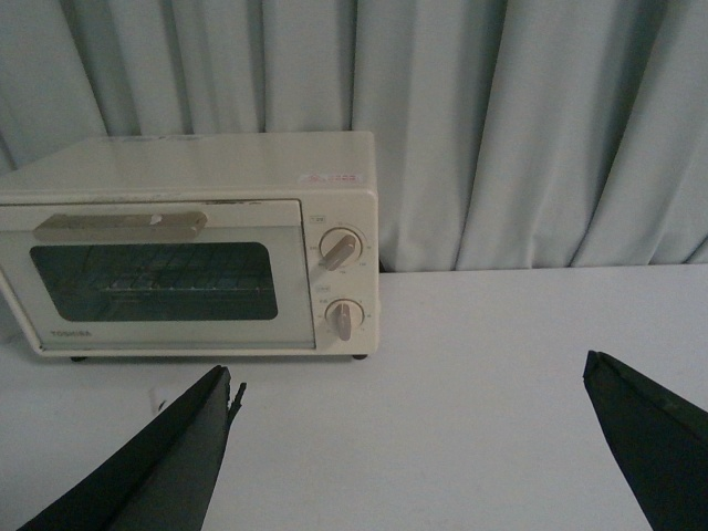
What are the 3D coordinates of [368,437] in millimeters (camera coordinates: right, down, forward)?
(13, 147, 386)

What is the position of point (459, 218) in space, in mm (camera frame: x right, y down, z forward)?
(137, -68, 575)

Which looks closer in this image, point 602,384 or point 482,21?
point 602,384

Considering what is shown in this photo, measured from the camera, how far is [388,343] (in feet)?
1.61

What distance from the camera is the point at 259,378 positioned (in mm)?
444

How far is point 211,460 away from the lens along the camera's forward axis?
0.289 feet

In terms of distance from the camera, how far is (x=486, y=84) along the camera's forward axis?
48.8cm

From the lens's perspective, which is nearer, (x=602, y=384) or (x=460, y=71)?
(x=602, y=384)

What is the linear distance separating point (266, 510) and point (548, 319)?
0.38 meters

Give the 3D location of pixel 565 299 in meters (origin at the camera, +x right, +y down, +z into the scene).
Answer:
(0.271, 0.036, 0.563)

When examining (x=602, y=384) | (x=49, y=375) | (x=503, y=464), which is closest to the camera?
(x=602, y=384)

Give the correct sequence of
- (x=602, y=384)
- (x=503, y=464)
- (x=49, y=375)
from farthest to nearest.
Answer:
(x=49, y=375)
(x=503, y=464)
(x=602, y=384)

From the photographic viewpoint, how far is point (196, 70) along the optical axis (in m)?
0.48

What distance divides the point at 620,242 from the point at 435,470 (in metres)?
0.42

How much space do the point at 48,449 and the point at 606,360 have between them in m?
0.45

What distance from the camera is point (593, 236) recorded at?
23.12 inches

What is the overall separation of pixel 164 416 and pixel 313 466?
0.31m

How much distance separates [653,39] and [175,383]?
61.7 centimetres

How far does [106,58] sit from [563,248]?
61.1 cm

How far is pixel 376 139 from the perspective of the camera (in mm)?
516

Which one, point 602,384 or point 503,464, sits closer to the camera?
point 602,384

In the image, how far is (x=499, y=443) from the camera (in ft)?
1.25

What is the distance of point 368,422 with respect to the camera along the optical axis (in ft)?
1.31
